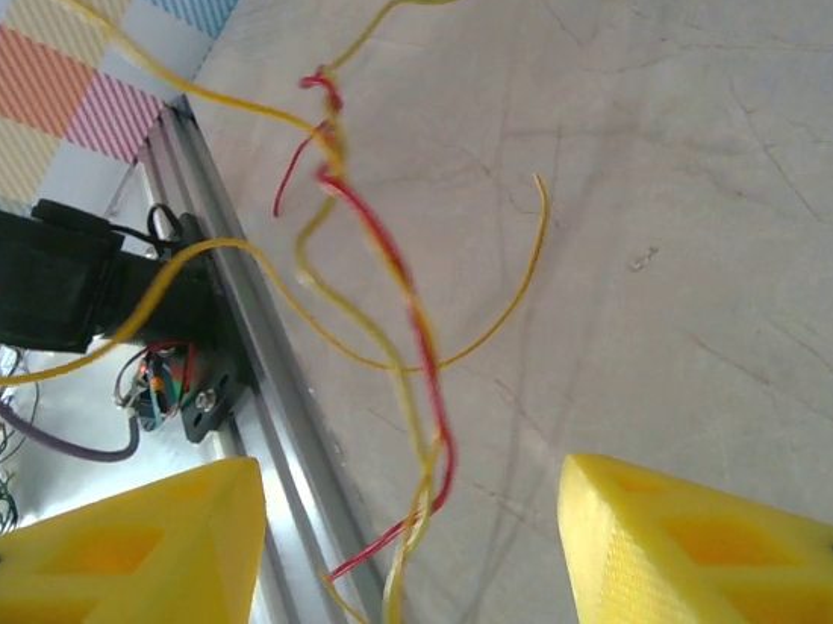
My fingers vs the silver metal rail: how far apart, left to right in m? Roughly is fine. left by 0.04
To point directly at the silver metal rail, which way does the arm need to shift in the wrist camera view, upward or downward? down
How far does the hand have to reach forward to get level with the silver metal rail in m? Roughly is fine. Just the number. 0.14
